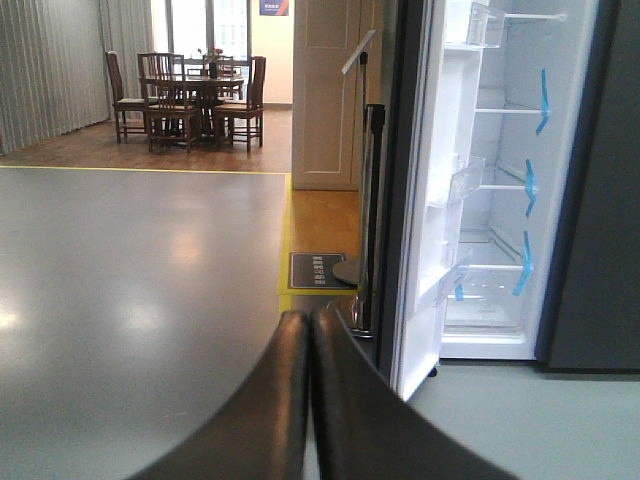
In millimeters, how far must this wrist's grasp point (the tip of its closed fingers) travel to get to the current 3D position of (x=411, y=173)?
1076

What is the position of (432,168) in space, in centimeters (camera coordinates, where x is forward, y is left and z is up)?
(124.0, -31.1, 12.4)

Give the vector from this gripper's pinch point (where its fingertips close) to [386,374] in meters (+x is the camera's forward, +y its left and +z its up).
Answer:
(1.205, -0.209, -0.389)

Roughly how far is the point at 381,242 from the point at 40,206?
302.3 cm

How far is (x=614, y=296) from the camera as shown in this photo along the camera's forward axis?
158.2 cm

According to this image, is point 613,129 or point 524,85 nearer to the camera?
point 613,129

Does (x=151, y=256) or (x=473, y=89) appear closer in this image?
(x=473, y=89)

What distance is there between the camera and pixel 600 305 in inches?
62.62

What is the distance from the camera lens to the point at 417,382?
4.817ft

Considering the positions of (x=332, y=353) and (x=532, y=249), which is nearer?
(x=332, y=353)

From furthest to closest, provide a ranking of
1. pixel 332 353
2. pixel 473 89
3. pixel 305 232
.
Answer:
1. pixel 305 232
2. pixel 473 89
3. pixel 332 353

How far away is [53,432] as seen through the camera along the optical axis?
1.391 m

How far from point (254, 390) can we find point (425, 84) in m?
1.109

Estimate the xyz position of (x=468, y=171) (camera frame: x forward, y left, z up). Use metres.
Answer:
(1.245, -0.402, 0.117)

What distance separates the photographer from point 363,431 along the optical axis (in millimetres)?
68

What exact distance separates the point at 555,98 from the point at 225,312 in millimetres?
1443

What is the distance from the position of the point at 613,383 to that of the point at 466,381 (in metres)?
0.483

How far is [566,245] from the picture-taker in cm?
155.1

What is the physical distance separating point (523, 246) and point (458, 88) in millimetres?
716

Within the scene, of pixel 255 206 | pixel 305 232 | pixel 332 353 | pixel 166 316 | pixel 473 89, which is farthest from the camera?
pixel 255 206

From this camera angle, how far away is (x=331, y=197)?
12.502 feet

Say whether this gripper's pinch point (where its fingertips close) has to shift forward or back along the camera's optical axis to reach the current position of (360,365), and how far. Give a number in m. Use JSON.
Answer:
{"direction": "back", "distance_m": 0.032}

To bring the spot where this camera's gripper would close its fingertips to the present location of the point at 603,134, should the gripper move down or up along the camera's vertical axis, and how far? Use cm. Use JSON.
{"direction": "up", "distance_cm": 26.9}

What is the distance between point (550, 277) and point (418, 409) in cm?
61.2

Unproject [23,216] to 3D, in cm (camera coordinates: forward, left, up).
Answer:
(326.7, 186.7, 0.9)

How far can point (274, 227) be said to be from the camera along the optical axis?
121.99 inches

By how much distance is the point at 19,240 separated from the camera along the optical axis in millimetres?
2832
